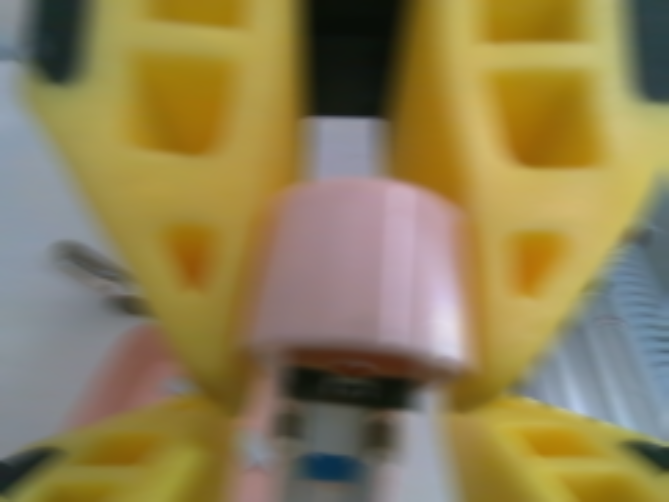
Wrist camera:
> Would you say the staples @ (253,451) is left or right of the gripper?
Left.
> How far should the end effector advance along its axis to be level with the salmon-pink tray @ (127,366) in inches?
6 inches.
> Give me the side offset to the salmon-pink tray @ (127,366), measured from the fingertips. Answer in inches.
Left by 6 inches.
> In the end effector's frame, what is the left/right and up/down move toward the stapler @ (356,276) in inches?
Right by 0 inches; up by 2 inches.
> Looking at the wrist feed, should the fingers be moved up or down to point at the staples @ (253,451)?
Down.
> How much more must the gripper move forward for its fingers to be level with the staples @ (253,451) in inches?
4 inches.
